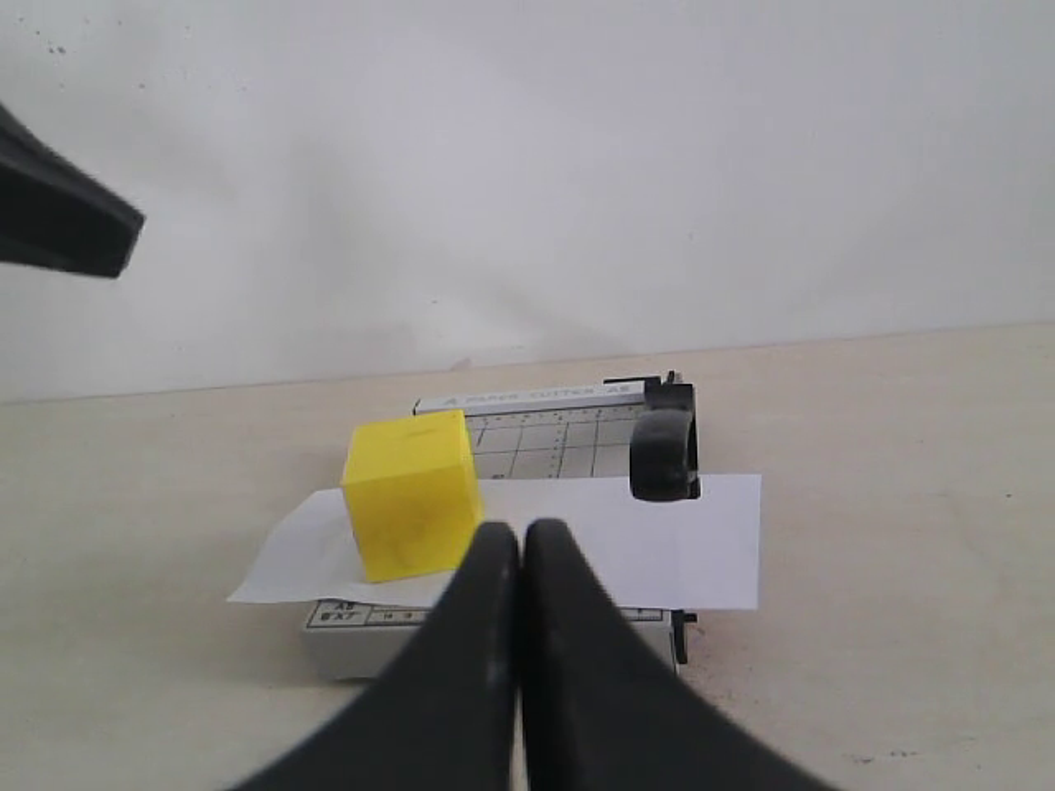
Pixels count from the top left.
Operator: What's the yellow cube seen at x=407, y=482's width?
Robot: approximately 63 mm
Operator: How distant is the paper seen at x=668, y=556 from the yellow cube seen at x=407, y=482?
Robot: approximately 130 mm
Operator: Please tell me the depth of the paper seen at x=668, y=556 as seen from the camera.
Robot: approximately 392 mm
